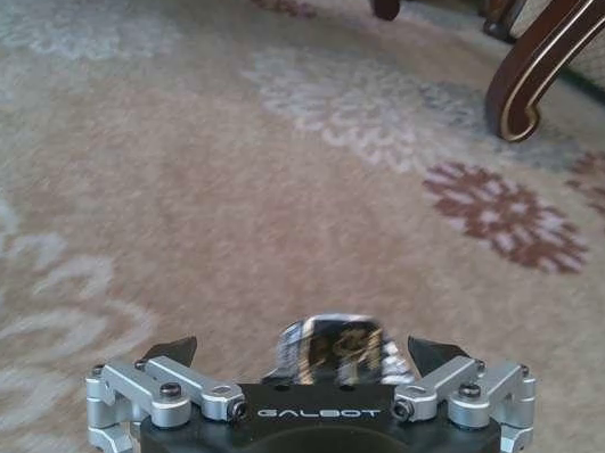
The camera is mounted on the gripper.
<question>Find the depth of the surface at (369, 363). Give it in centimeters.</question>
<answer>about 25.5 centimetres</answer>
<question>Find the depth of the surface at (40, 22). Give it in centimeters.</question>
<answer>about 61.4 centimetres</answer>
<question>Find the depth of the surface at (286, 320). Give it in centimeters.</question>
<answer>about 32.5 centimetres</answer>
